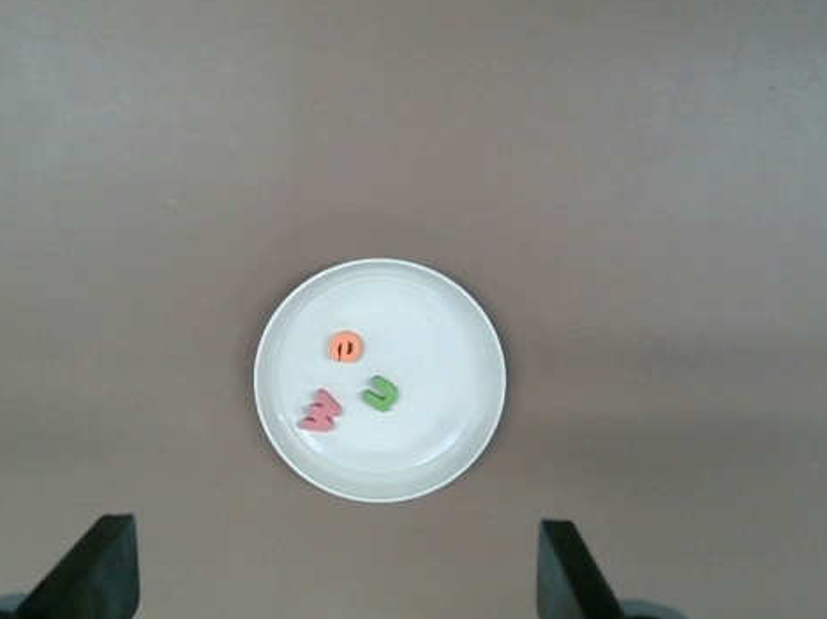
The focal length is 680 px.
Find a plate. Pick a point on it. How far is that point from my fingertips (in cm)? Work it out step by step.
Where the fingertips would meet: pixel (343, 535), depth: about 16.4 cm
Plate: pixel (378, 341), depth: about 55.2 cm
Forward = object depth - fingertip depth = 55.2 - 16.4 = 38.8 cm
Right of the fingertips: about 0.2 cm
Down from the fingertips: about -1.6 cm
Distance = sqrt(forward^2 + right^2 + down^2) = sqrt(38.8^2 + 0.2^2 + (-1.6)^2) = 38.8 cm
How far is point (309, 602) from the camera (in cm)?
59.0
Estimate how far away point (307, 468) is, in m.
0.555
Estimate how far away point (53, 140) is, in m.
0.534
